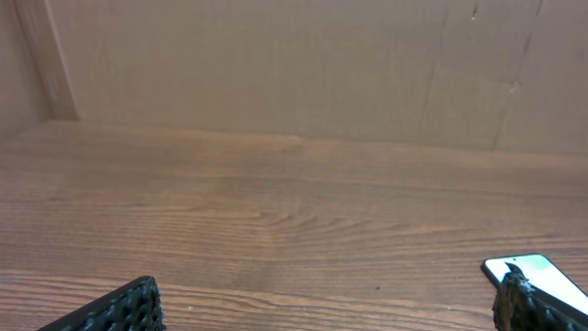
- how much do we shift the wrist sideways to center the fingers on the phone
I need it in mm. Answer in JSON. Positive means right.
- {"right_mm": 228}
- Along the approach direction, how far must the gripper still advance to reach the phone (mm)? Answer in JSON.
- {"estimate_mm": 181}
